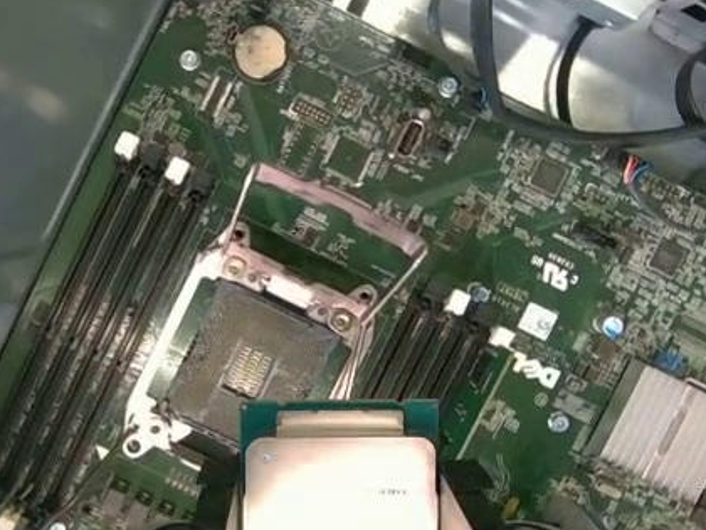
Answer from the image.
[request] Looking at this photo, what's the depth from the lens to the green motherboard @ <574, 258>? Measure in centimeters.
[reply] approx. 27.6 centimeters
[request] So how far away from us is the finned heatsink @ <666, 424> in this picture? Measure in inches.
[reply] approx. 10.8 inches
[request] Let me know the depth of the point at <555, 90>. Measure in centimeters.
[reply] approx. 28.1 centimeters
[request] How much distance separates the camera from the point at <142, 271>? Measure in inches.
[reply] approx. 10.1 inches
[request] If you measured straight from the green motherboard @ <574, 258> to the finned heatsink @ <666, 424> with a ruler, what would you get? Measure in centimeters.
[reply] approx. 7.4 centimeters
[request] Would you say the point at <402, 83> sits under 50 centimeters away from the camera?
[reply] yes
